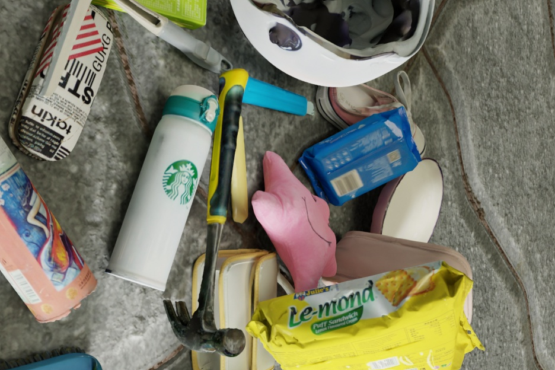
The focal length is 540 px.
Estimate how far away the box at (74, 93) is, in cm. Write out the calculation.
Edge pixels: (93, 5), (32, 156)
Actual size parallel to the image plane ≈ 15.9 cm
Apparent size = √((93 - 32)² + (156 - 5)²) = 163 px
Depth = focal length × actual size / apparent size = 540 × 15.9 / 163 = 52.7 cm
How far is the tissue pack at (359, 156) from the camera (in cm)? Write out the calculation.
Edge pixels: (310, 183), (411, 132)
Actual size parallel to the image plane ≈ 15.8 cm
Apparent size = √((411 - 310)² + (183 - 132)²) = 113 px
Depth = focal length × actual size / apparent size = 540 × 15.8 / 113 = 75.5 cm
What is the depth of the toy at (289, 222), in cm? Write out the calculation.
Edge pixels: (264, 153), (331, 277)
Actual size parallel to the image plane ≈ 18.5 cm
Apparent size = √((331 - 264)² + (277 - 153)²) = 141 px
Depth = focal length × actual size / apparent size = 540 × 18.5 / 141 = 70.9 cm
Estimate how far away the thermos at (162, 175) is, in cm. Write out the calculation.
Edge pixels: (199, 85), (133, 283)
Actual size parallel to the image plane ≈ 22.8 cm
Apparent size = √((199 - 133)² + (283 - 85)²) = 209 px
Depth = focal length × actual size / apparent size = 540 × 22.8 / 209 = 58.9 cm
